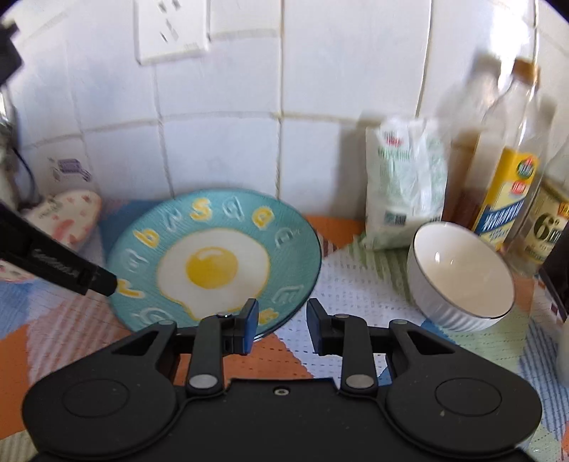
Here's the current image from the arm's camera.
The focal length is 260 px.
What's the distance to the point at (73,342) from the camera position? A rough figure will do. Around 19 cm.
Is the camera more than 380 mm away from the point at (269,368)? No.
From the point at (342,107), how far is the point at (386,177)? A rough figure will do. Around 9 cm.
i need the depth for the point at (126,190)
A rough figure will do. Around 36 cm.
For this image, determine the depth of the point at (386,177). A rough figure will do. Around 24 cm.
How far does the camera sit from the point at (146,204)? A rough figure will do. Around 35 cm.
